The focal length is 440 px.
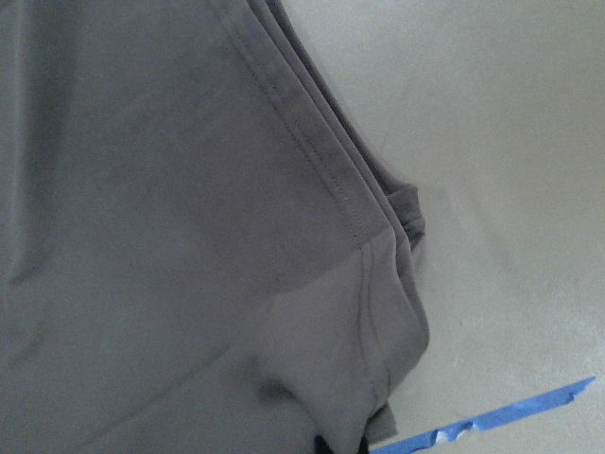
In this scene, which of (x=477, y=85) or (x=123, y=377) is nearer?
(x=477, y=85)

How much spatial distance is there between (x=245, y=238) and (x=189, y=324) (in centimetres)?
6.7

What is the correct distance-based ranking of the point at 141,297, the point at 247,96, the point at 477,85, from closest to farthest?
the point at 477,85, the point at 247,96, the point at 141,297

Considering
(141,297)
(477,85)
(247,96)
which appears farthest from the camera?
(141,297)

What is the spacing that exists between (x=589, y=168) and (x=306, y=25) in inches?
6.81

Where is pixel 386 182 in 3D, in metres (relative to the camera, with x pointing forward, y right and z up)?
(0.251, 0.047, 0.025)

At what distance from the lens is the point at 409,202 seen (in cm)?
25.0

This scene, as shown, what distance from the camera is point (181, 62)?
26.6 cm

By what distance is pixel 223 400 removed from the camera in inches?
10.80

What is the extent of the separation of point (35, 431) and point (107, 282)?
0.13 meters

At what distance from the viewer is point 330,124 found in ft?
0.83

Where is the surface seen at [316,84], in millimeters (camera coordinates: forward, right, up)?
(252, 7, 81)

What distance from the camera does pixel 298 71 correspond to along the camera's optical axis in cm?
25.3

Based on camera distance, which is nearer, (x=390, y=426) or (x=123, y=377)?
(x=390, y=426)

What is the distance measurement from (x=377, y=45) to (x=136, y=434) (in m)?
0.29

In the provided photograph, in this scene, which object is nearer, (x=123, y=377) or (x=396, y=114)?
(x=396, y=114)

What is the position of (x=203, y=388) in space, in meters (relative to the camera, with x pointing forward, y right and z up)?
(0.278, -0.064, -0.103)

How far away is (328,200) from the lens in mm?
259

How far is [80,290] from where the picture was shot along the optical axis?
0.29 metres

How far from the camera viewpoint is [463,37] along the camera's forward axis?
238 mm

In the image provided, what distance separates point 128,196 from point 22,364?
0.15 meters

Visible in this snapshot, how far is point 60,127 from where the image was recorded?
286 mm

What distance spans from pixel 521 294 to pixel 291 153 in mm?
154
